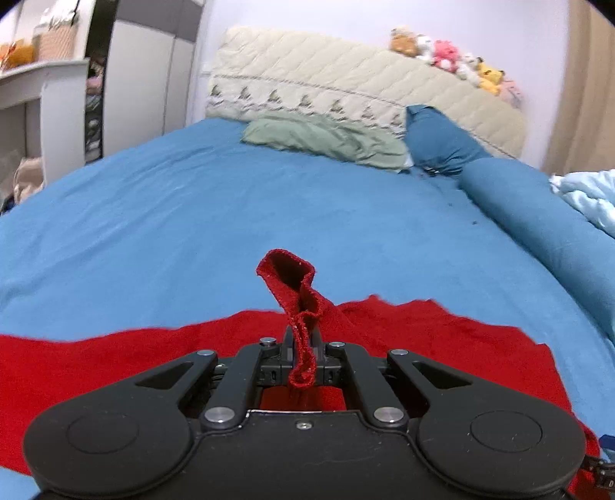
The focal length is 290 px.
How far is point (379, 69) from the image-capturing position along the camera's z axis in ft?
3.706

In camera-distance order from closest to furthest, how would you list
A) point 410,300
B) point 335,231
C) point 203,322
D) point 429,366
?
point 429,366 < point 203,322 < point 410,300 < point 335,231

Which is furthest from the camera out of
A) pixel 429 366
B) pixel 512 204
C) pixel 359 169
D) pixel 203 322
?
pixel 359 169

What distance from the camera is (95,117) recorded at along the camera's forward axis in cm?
64.0

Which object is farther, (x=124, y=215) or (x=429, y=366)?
(x=124, y=215)

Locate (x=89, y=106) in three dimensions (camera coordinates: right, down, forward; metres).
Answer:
(-0.698, -0.506, 0.588)

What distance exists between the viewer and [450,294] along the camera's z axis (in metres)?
0.381

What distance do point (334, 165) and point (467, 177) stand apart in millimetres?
525

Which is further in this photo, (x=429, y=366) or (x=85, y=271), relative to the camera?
(x=85, y=271)

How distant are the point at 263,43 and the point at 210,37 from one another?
13.67 inches

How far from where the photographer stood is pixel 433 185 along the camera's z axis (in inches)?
39.02

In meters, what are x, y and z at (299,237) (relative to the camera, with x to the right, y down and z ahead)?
(-0.016, -0.043, 0.423)

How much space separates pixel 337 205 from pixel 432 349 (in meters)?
0.379

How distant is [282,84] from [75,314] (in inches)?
53.04

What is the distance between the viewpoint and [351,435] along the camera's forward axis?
55mm

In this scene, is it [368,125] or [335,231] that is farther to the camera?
[368,125]

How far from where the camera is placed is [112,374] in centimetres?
17.3

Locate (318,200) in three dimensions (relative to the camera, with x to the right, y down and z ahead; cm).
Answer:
(1.7, -13.5, 57.8)

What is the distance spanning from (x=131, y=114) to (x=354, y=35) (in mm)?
1140

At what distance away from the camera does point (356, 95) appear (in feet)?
3.925

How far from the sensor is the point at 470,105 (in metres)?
1.178

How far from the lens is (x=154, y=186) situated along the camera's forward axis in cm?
47.6

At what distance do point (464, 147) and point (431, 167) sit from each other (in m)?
0.222
